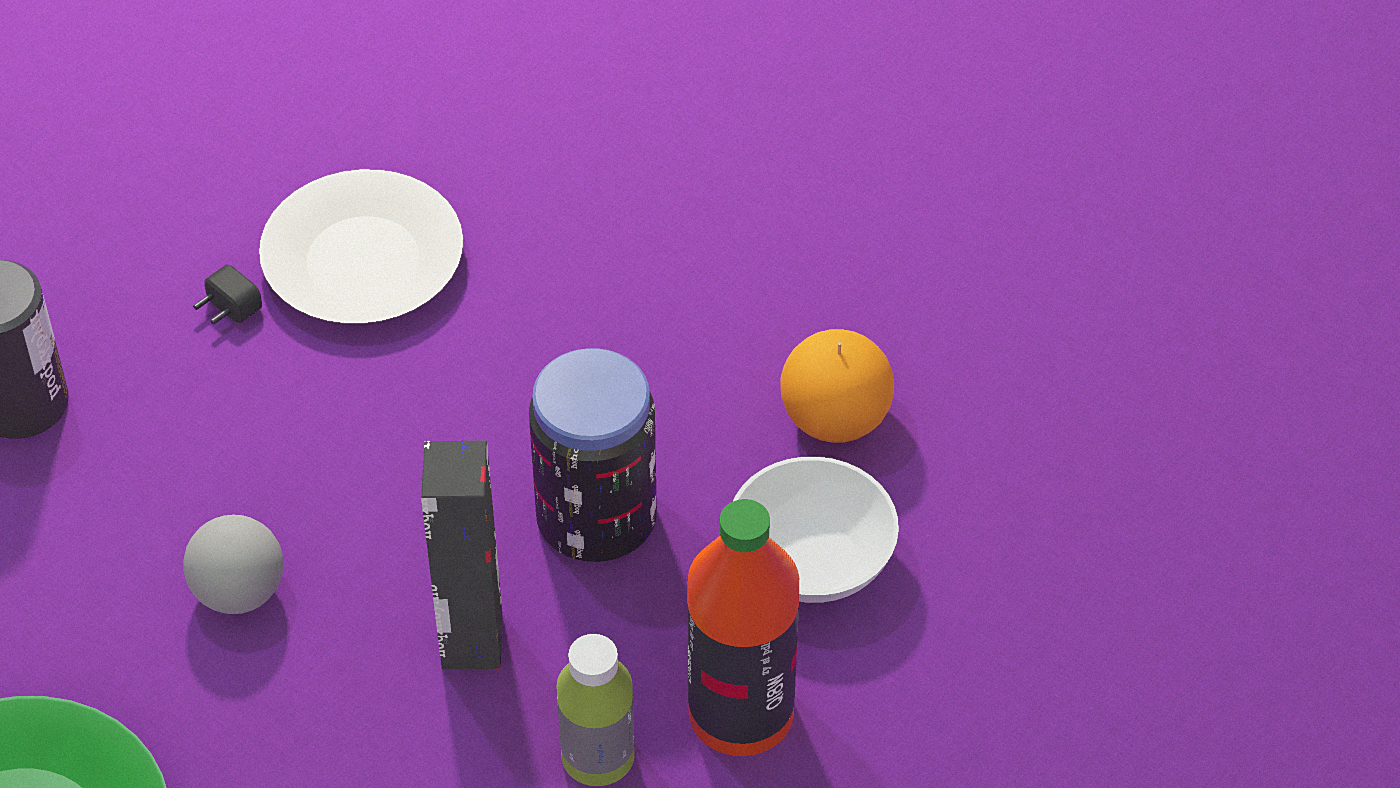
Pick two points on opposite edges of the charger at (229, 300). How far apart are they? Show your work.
Actual span ≈ 4.1 cm
Edge pixels: (205, 280), (248, 316)
Span in pixels = √((248 − 205)² + (316 − 280)²) = 56 px
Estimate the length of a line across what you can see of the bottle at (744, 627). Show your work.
Actual span ≈ 6.7 cm
Edge pixels: (688, 627), (797, 627)
Span in pixels = 797 − 688 = 109 px
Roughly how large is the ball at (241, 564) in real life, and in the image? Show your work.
Actual span ≈ 6.4 cm
Edge pixels: (183, 564), (282, 564)
Span in pixels = 282 − 183 = 99 px
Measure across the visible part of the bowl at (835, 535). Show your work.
Actual span ≈ 10.2 cm
Edge pixels: (786, 460), (867, 584)
Span in pixels = √((867 − 786)² + (584 − 460)²) = 148 px
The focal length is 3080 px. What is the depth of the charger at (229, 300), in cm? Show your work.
Distance from the camera = focal length × actual span / span in pixels = 3080 × 4.1 / 56 = 225.5 cm
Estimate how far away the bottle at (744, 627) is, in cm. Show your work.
Distance from the camera = focal length × actual span / span in pixels = 3080 × 6.7 / 109 = 189.3 cm
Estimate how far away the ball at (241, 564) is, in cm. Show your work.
Distance from the camera = focal length × actual span / span in pixels = 3080 × 6.4 / 99 = 199.1 cm
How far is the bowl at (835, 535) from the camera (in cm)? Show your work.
Distance from the camera = focal length × actual span / span in pixels = 3080 × 10.2 / 148 = 212.3 cm
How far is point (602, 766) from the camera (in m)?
1.95
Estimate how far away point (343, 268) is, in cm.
223.4
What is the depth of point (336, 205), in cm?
226.3
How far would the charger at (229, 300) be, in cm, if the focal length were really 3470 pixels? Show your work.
Distance from the camera = focal length × actual span / span in pixels = 3470 × 4.1 / 56 = 254.1 cm
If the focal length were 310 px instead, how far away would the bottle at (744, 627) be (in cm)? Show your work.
Distance from the camera = focal length × actual span / span in pixels = 310 × 6.7 / 109 = 19.1 cm
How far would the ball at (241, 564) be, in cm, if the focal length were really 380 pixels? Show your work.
Distance from the camera = focal length × actual span / span in pixels = 380 × 6.4 / 99 = 24.6 cm
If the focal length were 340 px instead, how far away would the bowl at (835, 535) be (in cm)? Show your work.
Distance from the camera = focal length × actual span / span in pixels = 340 × 10.2 / 148 = 23.4 cm
